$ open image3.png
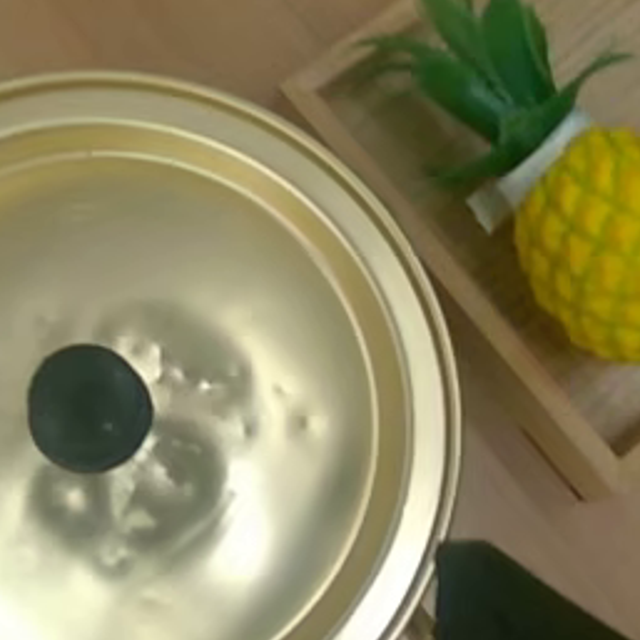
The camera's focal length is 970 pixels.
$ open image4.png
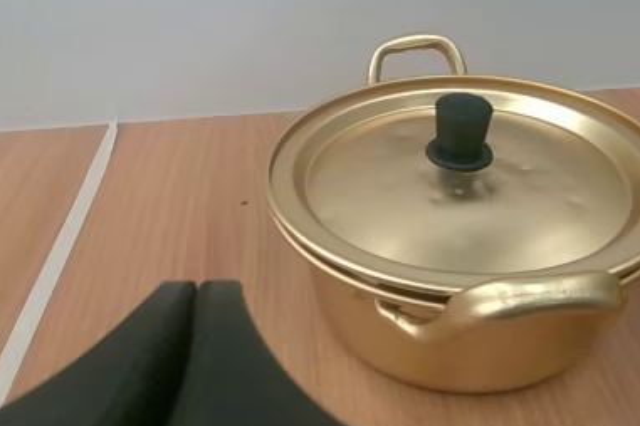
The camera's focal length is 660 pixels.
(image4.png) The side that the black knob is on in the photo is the right.
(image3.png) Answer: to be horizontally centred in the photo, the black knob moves right.
